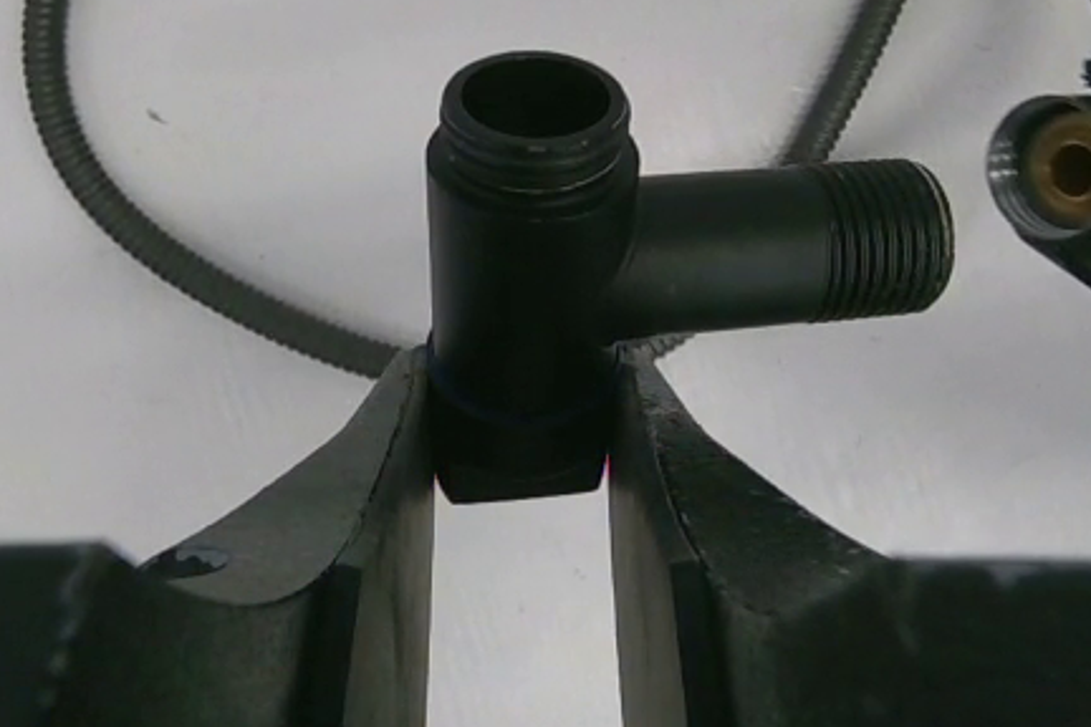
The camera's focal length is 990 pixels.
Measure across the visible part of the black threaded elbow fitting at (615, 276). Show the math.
True size: about 6.0 cm
Opposite edges: (434, 278), (949, 273)
Size in the image = sqrt((949 - 434)^2 + (278 - 273)^2) = 515 px
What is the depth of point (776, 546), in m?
0.08
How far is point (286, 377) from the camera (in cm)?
33.7
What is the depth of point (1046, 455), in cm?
34.4
